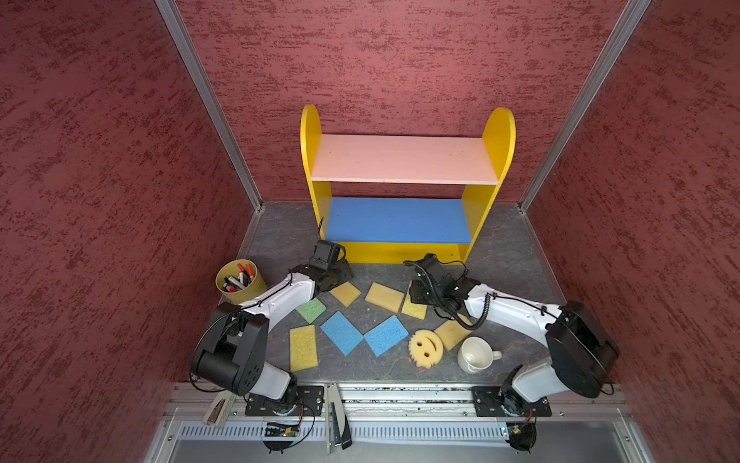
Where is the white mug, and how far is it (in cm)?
(475, 355), 82.8 cm
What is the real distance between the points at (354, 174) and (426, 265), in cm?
29.9
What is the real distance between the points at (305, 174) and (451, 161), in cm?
40.1
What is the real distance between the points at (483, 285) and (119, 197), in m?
0.817
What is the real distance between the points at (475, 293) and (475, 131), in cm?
64.0
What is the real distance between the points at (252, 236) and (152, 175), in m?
0.487
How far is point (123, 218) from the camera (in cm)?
61.4
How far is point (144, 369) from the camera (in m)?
0.668
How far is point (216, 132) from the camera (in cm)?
97.6
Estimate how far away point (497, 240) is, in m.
1.120
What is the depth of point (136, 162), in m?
0.647
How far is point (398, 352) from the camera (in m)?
0.838
